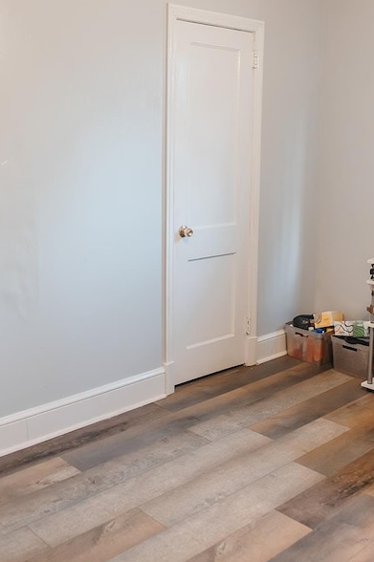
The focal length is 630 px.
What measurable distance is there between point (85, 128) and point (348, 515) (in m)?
2.08

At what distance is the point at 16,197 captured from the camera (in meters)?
2.86

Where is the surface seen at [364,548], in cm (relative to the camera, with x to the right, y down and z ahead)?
(65, 98, 241)

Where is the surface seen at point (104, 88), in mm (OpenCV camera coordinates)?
(-411, -962, 3088)

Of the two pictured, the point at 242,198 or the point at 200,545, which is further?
the point at 242,198

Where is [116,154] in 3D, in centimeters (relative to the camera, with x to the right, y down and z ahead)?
(-36, -65, 319)

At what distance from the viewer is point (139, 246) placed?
11.2ft

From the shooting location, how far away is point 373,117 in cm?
414

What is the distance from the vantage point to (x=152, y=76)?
130 inches

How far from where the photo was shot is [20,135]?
2814 mm

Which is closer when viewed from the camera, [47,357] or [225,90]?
[47,357]

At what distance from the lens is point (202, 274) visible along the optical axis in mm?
3829

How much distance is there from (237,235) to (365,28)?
1.62 meters

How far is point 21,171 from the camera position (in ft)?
9.35

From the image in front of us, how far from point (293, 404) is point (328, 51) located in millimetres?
2401

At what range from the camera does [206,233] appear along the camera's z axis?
3.79 meters

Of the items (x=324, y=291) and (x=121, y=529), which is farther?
(x=324, y=291)

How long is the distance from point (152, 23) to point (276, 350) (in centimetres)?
232

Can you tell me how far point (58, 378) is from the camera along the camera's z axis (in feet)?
10.4

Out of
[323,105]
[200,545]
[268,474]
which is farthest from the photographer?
[323,105]

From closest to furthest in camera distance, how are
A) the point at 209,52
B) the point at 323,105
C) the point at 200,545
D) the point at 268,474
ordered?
the point at 200,545 → the point at 268,474 → the point at 209,52 → the point at 323,105

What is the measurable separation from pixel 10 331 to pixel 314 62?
2.77 m

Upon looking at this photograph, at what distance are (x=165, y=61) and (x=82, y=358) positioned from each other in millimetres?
1643
